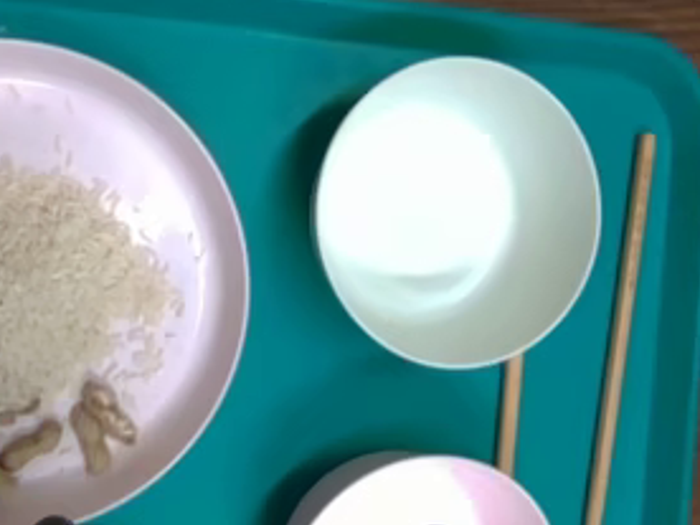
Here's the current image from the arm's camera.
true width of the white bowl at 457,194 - 114 millimetres
